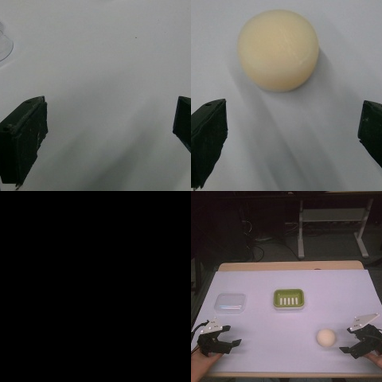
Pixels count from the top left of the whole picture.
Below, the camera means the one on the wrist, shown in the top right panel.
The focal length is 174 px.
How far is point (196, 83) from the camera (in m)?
0.164
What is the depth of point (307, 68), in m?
0.128
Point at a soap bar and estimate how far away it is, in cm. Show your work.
Pixel: (278, 49)
Endpoints: (237, 50), (318, 50)
Span in pixels = 318 − 237 = 81 px
Physical span ≈ 6.2 cm
Depth = focal length × physical span / span in pixels = 174 × 6.2 / 81 = 13.3 cm
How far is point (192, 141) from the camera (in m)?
0.061
